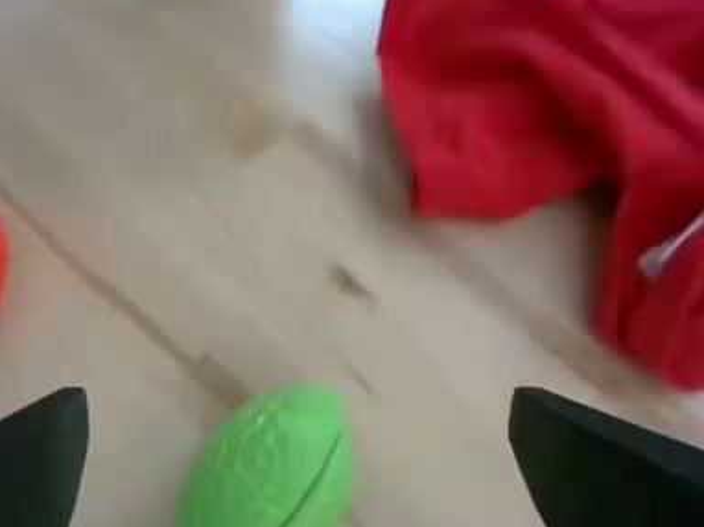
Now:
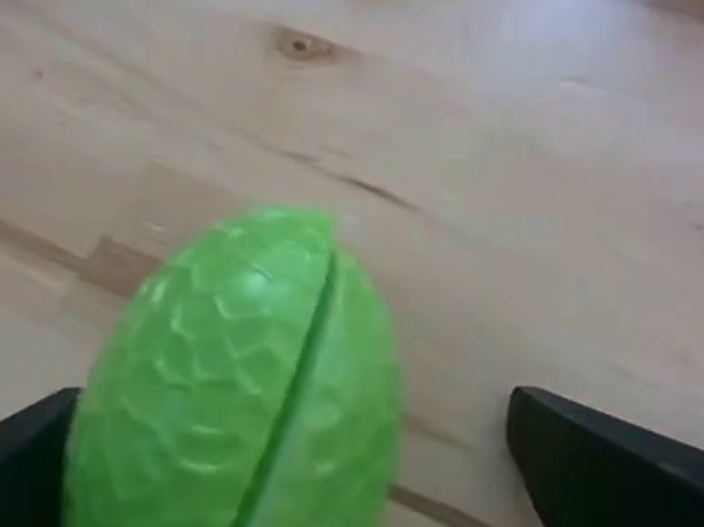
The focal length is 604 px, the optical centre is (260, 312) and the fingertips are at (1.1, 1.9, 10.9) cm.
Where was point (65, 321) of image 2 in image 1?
[170, 393]
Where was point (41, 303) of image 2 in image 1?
[159, 376]
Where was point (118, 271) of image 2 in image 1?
[210, 376]
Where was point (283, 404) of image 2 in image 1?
[307, 490]
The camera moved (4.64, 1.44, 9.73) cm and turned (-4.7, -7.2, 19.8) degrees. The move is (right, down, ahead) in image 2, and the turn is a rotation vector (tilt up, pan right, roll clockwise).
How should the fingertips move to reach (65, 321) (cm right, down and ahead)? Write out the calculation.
In image 1: (170, 393)
Lens distortion: small
Corrected for the turn = (170, 393) rotated by (4.7, 7.2, -19.8) degrees = (269, 356)
Parallax in x = 269 − 65 = 204 px
Pixels from centre = 269 − 260 = 9 px
Depth = (focal length × move right − pixels from centre × move ahead) ÷ parallax = (604 × 4.64 − 9 × 9.73) ÷ 204 = (2802.56 − 87.57) ÷ 204 = 2714.99 ÷ 204 = 13.3 cm
Right of the camera = (x − centre x) × depth ÷ focal length = (65 − 260) × 13.3 ÷ 604 = -4.3 cm
Down from the camera = (y − centre y) × depth ÷ focal length = (321 − 312) × 13.3 ÷ 604 = 0.2 cm
Offset = (right, down, depth) − fingertips = (-4.3, 0.2, 13.3) − (1.1, 1.9, 10.9) = (-5.4, -1.7, 2.4) cm
Between the fingers? no
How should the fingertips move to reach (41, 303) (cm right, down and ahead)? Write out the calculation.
In image 1: (159, 376)
Lens distortion: small
Corrected for the turn = (159, 376) rotated by (4.7, 7.2, -19.8) degrees = (253, 344)
Parallax in x = 253 − 41 = 212 px
Pixels from centre = 253 − 260 = -7 px
Depth = (focal length × move right − pixels from centre × move ahead) ÷ parallax = (604 × 4.64 − (-7) × 9.73) ÷ 212 = (2802.56 − (-68.11)) ÷ 212 = 2870.67 ÷ 212 = 13.5 cm
Right of the camera = (x − centre x) × depth ÷ focal length = (41 − 260) × 13.5 ÷ 604 = -4.9 cm
Down from the camera = (y − centre y) × depth ÷ focal length = (303 − 312) × 13.5 ÷ 604 = -0.2 cm
Offset = (right, down, depth) − fingertips = (-4.9, -0.2, 13.5) − (1.1, 1.9, 10.9) = (-6.0, -2.1, 2.6) cm
Between the fingers? no
